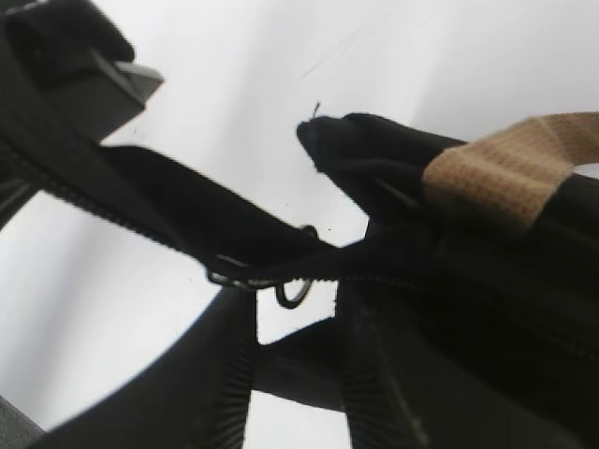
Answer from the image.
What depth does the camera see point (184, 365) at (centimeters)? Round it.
approximately 7 cm
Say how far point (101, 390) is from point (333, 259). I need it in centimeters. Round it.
approximately 34 cm
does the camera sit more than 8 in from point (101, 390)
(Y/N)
Y
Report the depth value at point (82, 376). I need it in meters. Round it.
approximately 0.38 m
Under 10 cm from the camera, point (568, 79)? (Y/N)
N
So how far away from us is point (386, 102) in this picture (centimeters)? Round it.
approximately 30 cm
